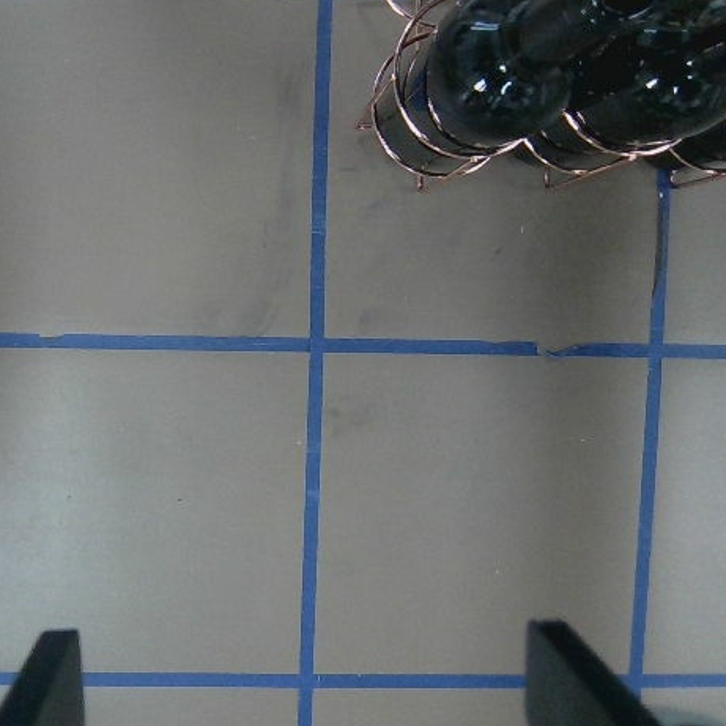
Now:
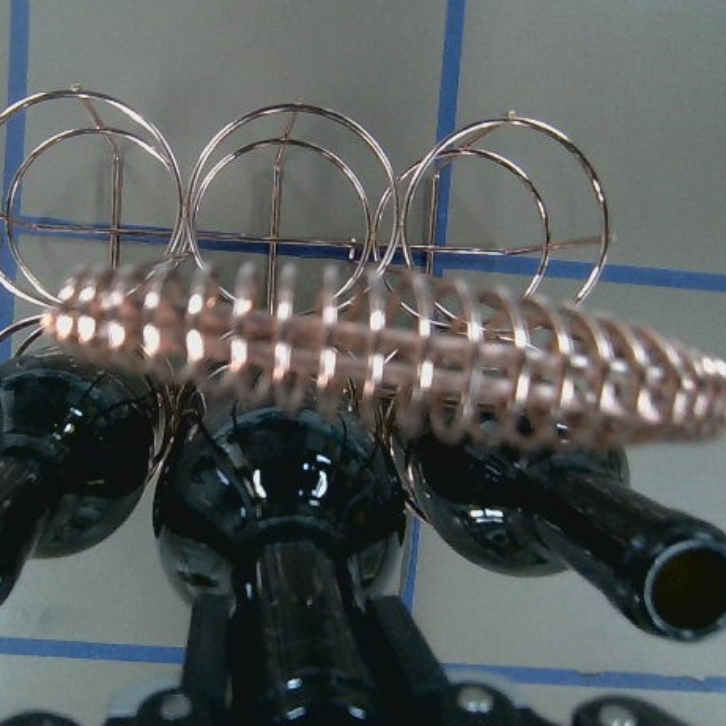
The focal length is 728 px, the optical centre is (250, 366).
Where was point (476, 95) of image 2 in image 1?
out of view
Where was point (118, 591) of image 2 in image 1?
[428, 296]
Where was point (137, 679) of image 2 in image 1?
[445, 371]
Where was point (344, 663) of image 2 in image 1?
on the gripper
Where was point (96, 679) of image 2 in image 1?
[412, 372]
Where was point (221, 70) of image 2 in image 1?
out of view
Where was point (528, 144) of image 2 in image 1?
out of view
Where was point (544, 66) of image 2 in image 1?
out of view
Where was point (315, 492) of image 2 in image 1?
out of view
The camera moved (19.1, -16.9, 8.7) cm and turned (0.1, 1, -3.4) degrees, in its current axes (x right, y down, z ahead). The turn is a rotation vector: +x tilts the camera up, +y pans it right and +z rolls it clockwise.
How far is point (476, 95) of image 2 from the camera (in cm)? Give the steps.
Match in image 1: out of view, so can't triangulate
Depth ≈ 39.9 cm
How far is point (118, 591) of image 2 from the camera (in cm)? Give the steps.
Match in image 1: (428, 296)
Lens distortion: small
With the camera's turn undone = (428, 296) rotated by (-0.1, -1, 3.4) degrees = (418, 308)
Parallax in x = 418 - 118 = 300 px
Pixels from centre = 418 - 250 = 168 px
Depth = (focal length · move right - pixels from centre · move ahead) / parallax = (728 · 19.1 - 168 · 8.7) / 300 = (13904.8 - 1461.6) / 300 = 12443.2 / 300 = 41.5 cm
